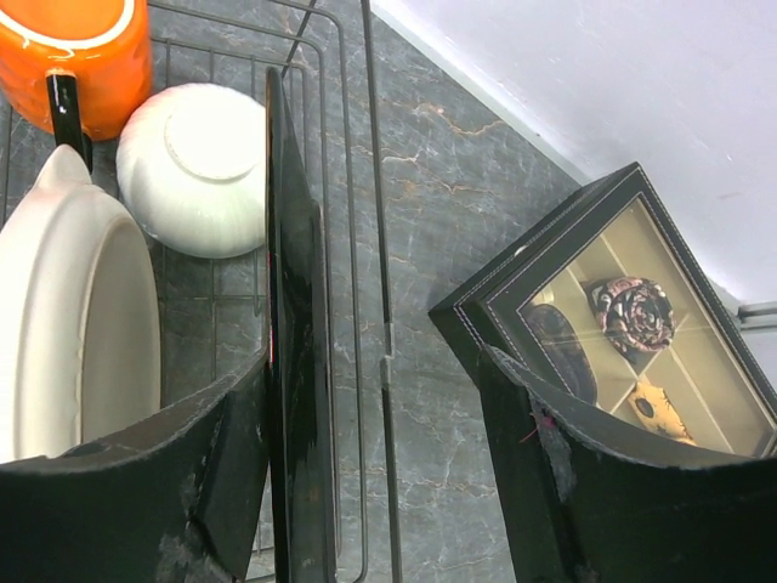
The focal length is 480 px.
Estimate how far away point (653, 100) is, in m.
0.45
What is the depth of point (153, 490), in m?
0.07
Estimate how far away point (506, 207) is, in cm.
47.9
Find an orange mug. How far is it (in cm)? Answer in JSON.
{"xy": [77, 55], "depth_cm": 23.9}
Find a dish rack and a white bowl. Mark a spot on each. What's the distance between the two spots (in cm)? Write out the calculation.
Dish rack: at (308, 41), depth ≈ 37.3 cm
White bowl: at (192, 145), depth ≈ 27.2 cm
Gap in the image plane ≈ 12.4 cm
Depth gap = 37.3 − 27.2 = 10.1 cm
Distance = √(gap in the image plane² + depth gap²) = √(12.4² + 10.1²) = 16.0 cm
